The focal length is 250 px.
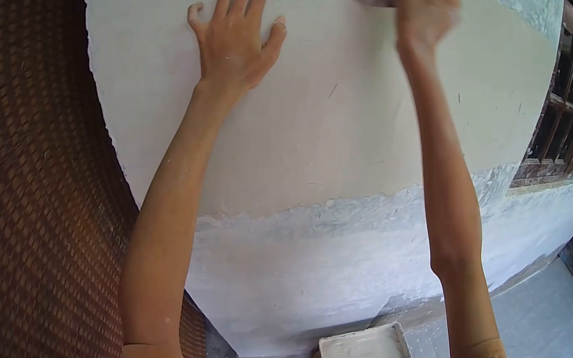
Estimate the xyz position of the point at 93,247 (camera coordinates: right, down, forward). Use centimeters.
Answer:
(-48.7, 17.3, 46.8)

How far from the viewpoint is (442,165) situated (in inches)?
8.66

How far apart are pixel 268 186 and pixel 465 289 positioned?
339 millimetres

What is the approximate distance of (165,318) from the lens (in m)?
0.176

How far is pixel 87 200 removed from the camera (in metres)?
0.460

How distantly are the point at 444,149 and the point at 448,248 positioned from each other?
0.365 feet

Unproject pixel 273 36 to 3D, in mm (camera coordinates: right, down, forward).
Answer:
(-18, -162, 252)

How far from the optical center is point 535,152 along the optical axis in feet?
1.588

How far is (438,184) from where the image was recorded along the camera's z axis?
0.755 feet

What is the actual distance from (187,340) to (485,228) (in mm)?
1476

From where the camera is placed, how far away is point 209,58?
0.811ft

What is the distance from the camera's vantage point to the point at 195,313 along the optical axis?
127.6cm

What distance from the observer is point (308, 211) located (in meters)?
0.478

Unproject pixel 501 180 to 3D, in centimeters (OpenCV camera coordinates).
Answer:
(55.1, 0.8, 47.1)

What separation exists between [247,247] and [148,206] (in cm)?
35.7

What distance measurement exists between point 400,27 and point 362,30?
9.2cm

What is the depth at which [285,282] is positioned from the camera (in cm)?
64.1
